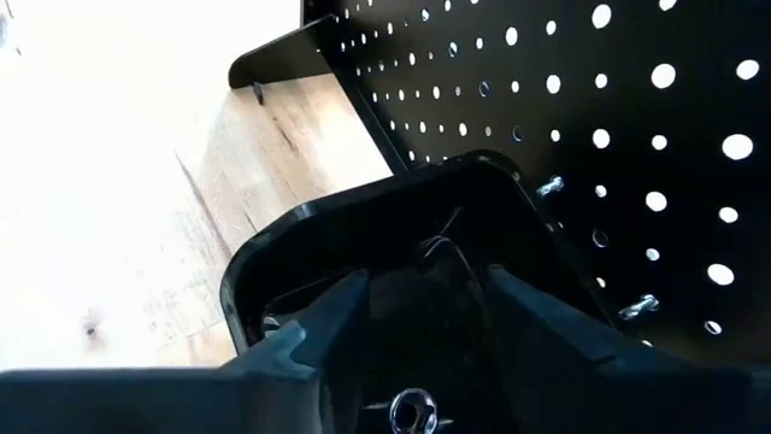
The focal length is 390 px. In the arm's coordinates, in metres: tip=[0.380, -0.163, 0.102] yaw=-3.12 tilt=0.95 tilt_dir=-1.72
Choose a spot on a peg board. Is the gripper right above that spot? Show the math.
Peg board: at (611, 89)
Where the gripper would land: (362, 368)
Offset right in the image ~ 0.048 m
Offset up in the image ~ 0.053 m
Image right, in the arm's axes = (cos(yaw), sin(yaw)) = (cos(-3.12), sin(-3.12)) = (-1.000, -0.022)
Image up, in the arm's axes = (-sin(yaw), cos(yaw)) = (0.022, -1.000)
Move = offset right * image right + offset up * image up = 0.048 * (-1.000, -0.022) + 0.053 * (0.022, -1.000) = (-0.047, -0.054) m
New position = tip + move = (0.380, -0.163) + (-0.047, -0.054) = (0.333, -0.217) m
Distance to move = sqrt((-0.047)**2 + (-0.054)**2) = 0.072 m
Lined up (within 0.02 m)? 0.072 >= 0.02, so no
